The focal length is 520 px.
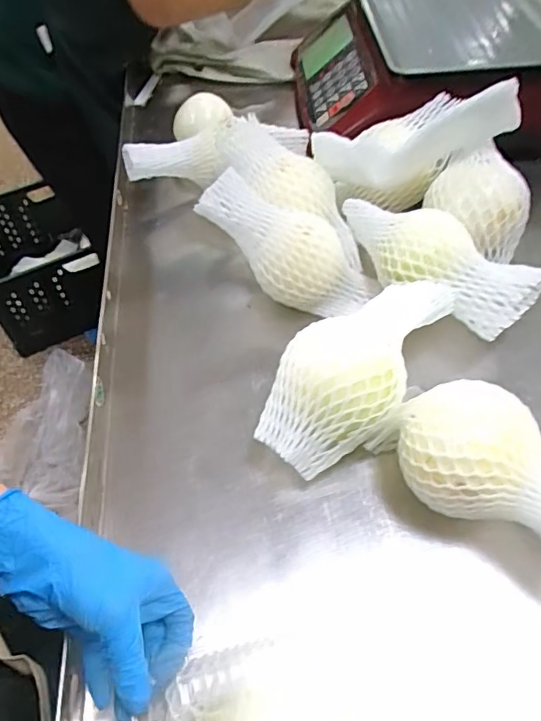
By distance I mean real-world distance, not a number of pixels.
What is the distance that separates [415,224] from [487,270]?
0.272 ft

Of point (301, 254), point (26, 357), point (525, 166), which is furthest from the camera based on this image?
point (26, 357)

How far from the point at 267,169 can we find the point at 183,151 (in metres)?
0.14

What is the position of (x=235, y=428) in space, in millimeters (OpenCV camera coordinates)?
(-33, 65, 488)

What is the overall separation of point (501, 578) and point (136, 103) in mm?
873

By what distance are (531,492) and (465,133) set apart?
0.38 metres

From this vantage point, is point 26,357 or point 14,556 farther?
point 26,357

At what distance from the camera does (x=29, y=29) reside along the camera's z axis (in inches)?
31.54

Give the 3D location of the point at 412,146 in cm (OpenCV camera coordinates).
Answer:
(14.5, -21.7, 54.6)

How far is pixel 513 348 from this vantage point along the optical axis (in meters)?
0.53

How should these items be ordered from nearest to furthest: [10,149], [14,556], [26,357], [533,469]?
[14,556] < [533,469] < [26,357] < [10,149]

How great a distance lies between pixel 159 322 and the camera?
0.59 meters

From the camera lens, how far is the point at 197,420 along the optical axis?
1.637 feet

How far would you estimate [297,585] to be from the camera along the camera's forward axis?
0.41 metres

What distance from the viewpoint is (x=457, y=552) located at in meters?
0.42

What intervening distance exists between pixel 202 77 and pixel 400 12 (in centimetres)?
33.6

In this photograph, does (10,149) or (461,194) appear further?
(10,149)

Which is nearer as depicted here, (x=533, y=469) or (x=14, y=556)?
(x=14, y=556)

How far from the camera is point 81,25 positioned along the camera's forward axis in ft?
2.64

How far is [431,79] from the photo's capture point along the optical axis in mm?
622

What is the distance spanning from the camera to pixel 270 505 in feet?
1.46

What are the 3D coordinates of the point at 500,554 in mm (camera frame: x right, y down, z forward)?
(183, 155, 413)

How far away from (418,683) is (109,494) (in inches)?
11.14
